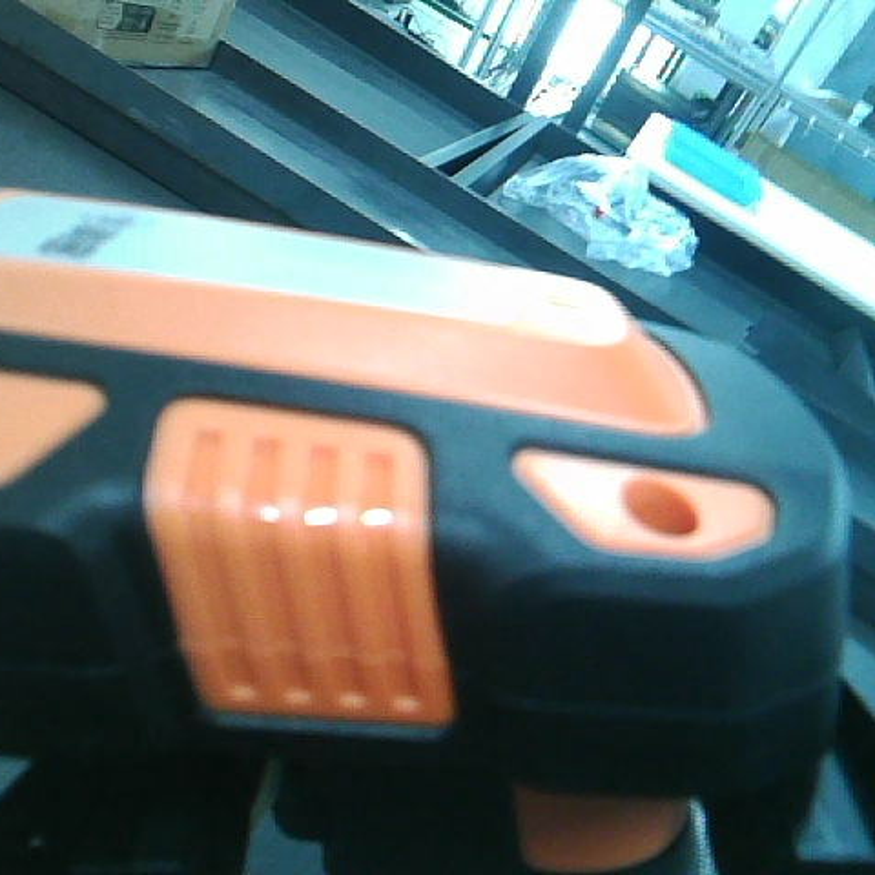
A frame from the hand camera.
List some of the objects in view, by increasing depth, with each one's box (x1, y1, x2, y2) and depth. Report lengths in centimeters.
1. orange object: [144, 399, 454, 726], 6.1 cm
2. orange object: [514, 450, 777, 560], 6.4 cm
3. orange object: [514, 786, 689, 875], 8.9 cm

